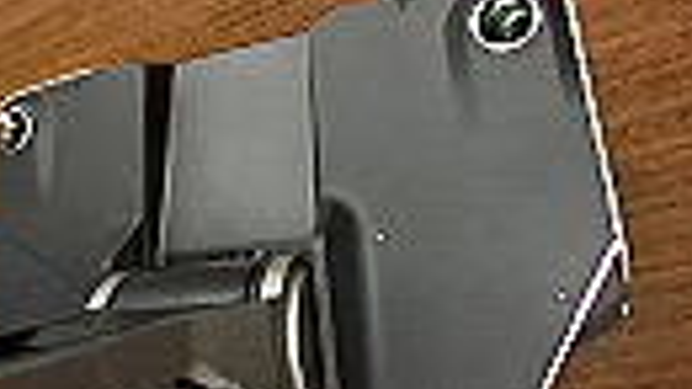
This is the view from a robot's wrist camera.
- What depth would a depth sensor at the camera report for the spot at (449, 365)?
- about 0.394 m
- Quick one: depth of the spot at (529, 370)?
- about 0.388 m
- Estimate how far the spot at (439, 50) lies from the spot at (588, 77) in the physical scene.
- about 0.123 m
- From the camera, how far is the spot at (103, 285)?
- about 0.383 m
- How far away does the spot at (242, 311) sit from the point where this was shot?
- about 0.300 m
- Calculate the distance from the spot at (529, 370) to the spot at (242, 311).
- about 0.237 m
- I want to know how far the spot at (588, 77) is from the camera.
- about 0.407 m
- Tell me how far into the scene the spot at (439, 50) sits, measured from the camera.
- about 0.442 m
